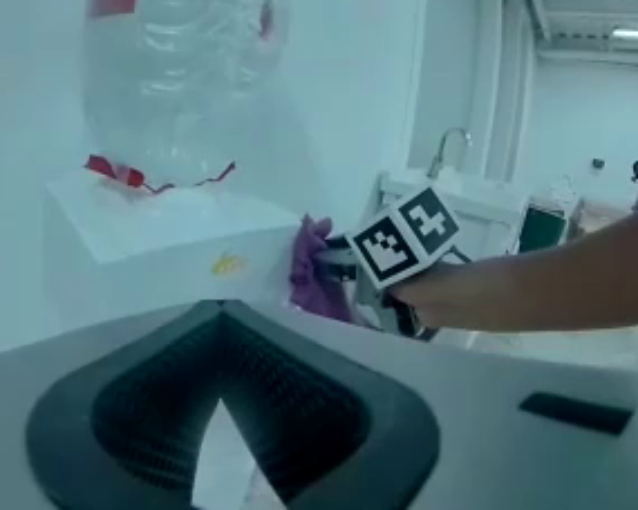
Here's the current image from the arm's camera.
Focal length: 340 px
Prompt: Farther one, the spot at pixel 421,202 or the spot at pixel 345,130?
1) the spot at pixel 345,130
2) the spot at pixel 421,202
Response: 1) the spot at pixel 345,130

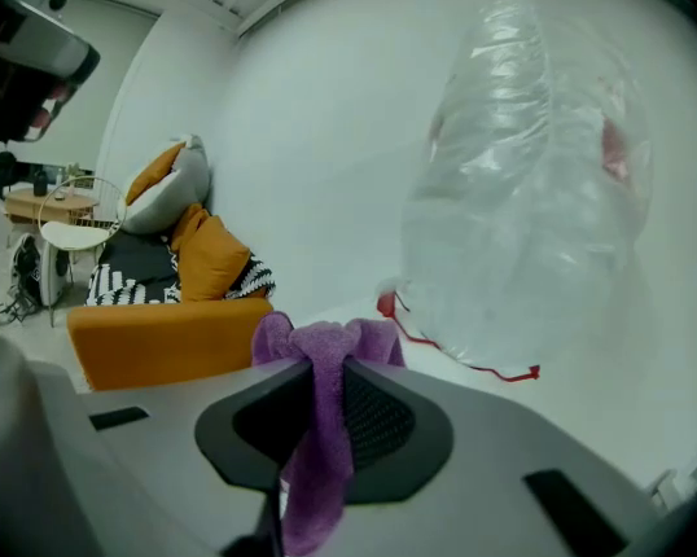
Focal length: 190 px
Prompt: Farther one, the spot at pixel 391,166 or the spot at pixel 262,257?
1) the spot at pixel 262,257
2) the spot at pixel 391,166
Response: 1) the spot at pixel 262,257

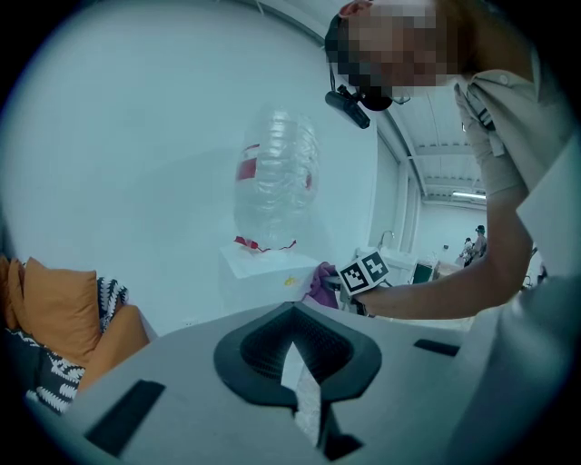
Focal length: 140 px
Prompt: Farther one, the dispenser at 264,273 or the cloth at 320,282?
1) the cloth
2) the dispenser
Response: 1) the cloth

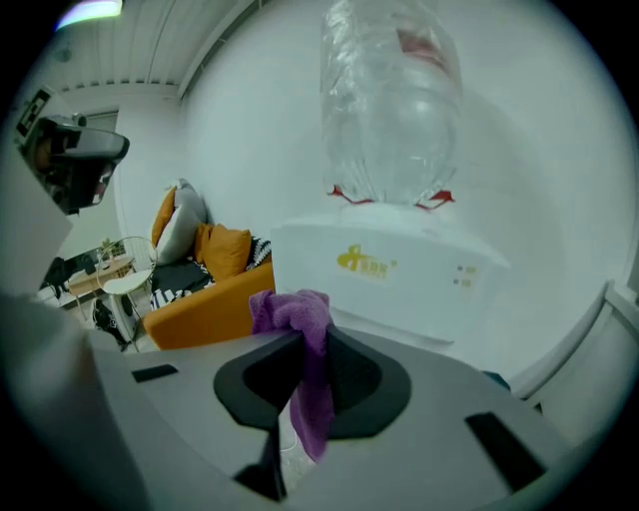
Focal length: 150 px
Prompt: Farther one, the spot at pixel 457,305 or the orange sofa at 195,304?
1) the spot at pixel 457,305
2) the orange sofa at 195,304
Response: 2) the orange sofa at 195,304

